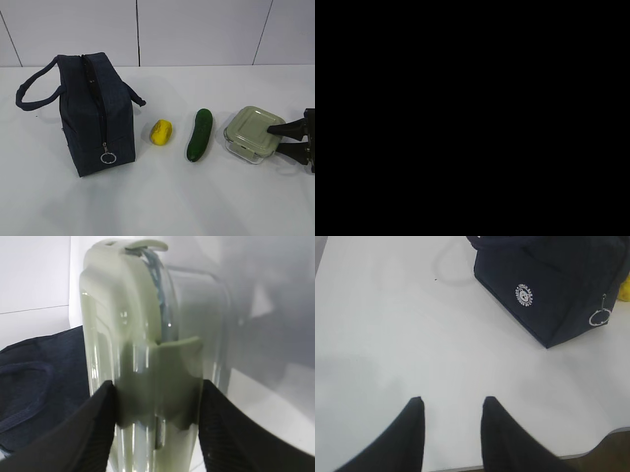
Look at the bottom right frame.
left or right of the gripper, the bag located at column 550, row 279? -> Right.
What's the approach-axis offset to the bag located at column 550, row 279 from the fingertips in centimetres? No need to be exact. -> 26 centimeters.
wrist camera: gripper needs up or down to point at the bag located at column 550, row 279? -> Up.
